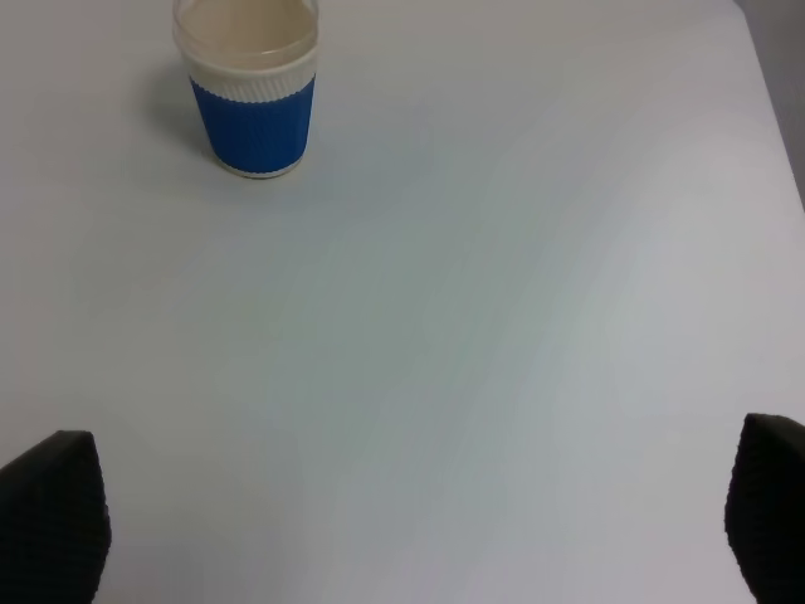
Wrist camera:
In this image, the blue-sleeved white cup @ (x=253, y=88) sits on the gripper's left.
In the pointing direction, the distance still to close between the jaws and the blue-sleeved white cup @ (x=253, y=88) is 23.3 cm.
The gripper's vertical error to the blue-sleeved white cup @ (x=253, y=88), expressed in its own frame, is 3.2 cm up.
